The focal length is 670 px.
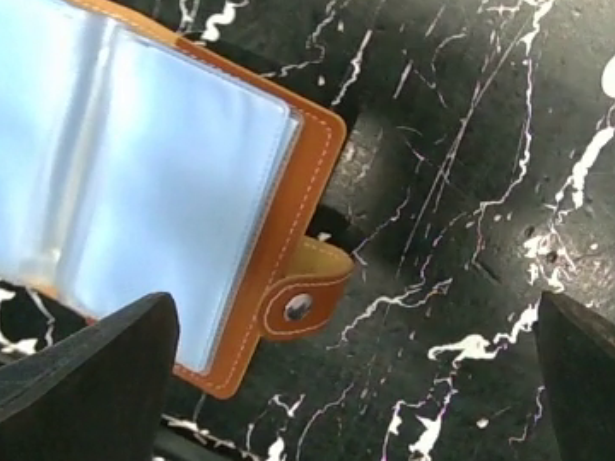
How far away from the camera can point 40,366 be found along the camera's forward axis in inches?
4.08

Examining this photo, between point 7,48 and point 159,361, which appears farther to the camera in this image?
point 7,48

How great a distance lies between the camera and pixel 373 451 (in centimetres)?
24.4

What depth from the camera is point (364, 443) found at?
0.800ft

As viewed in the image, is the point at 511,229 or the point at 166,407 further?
the point at 166,407

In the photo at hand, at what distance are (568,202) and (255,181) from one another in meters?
0.10

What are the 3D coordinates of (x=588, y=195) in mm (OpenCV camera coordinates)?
(87, -11, 200)

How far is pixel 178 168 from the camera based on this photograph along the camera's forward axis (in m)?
0.20

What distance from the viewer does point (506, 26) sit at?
0.621ft

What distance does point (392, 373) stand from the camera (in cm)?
23.2

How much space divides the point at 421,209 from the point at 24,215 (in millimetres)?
129

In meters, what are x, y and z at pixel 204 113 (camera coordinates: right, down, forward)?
(-0.030, -0.034, 0.197)

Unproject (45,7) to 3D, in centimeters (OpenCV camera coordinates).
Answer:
(-7.7, -6.6, 20.2)

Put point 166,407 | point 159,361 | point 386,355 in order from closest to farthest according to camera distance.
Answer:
point 159,361, point 386,355, point 166,407

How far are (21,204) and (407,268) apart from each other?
0.418 ft

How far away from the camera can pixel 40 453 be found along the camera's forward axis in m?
0.09

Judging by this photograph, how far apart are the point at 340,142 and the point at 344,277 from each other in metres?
0.04

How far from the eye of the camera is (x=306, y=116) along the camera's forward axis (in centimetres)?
18.9

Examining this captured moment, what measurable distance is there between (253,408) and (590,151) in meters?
0.15

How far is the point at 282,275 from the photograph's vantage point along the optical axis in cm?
20.5

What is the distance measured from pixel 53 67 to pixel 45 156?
2.8 centimetres

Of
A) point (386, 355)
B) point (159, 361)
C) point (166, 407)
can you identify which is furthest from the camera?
point (166, 407)

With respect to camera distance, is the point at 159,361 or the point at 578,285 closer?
the point at 159,361
